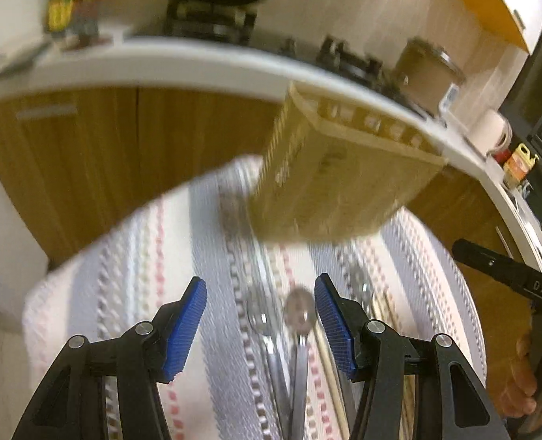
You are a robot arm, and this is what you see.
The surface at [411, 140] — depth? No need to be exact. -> 26 cm
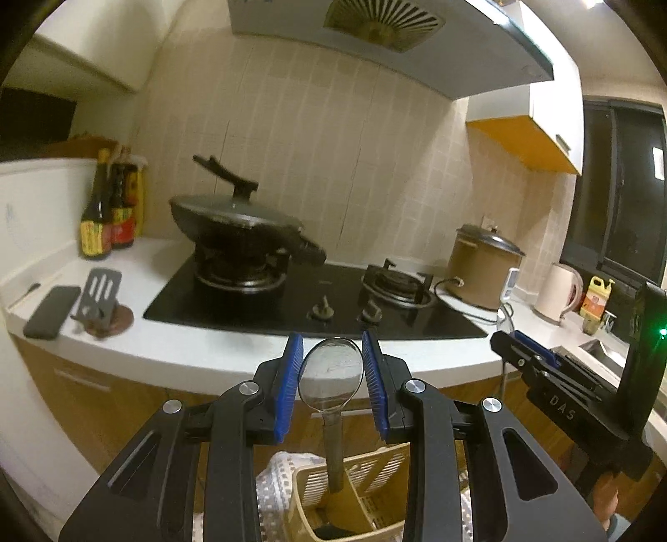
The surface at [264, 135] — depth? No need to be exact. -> 71 cm
